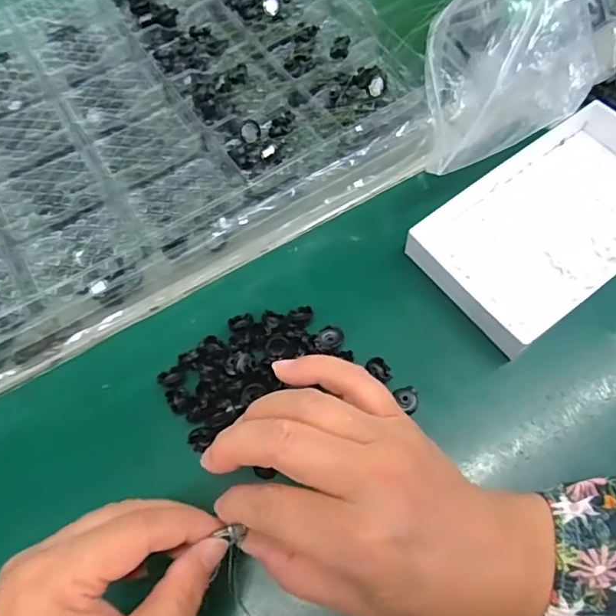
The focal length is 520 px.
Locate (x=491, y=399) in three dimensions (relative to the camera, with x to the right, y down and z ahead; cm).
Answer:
(10.8, 5.4, 30.5)

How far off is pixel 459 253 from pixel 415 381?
96 mm

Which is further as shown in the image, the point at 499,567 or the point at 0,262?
the point at 0,262

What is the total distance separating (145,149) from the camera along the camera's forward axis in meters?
0.363

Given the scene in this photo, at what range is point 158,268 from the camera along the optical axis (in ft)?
1.099

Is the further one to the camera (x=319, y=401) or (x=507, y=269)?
(x=507, y=269)

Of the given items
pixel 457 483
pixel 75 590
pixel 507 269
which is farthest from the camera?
pixel 507 269

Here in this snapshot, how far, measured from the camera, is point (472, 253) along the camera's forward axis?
34.5cm

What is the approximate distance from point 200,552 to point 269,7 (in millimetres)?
382

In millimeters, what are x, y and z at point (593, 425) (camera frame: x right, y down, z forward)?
(163, 67, 294)

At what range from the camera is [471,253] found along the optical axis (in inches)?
13.60

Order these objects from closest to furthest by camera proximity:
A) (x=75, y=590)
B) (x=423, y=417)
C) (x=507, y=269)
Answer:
(x=75, y=590) < (x=423, y=417) < (x=507, y=269)

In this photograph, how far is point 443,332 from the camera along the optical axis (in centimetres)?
31.8

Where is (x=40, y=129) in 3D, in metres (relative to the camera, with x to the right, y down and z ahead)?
(-0.191, -0.127, 0.378)

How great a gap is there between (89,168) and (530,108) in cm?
28.9

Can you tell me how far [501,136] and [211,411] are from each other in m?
0.245

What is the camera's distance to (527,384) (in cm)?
30.9

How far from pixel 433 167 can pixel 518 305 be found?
0.103 meters

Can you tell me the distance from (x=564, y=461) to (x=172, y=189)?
0.288 m

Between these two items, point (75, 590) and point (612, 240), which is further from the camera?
point (612, 240)

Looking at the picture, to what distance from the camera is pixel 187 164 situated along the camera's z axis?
0.351 m

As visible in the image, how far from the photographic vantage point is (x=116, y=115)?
0.381 m

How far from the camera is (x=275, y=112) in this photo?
0.360 m
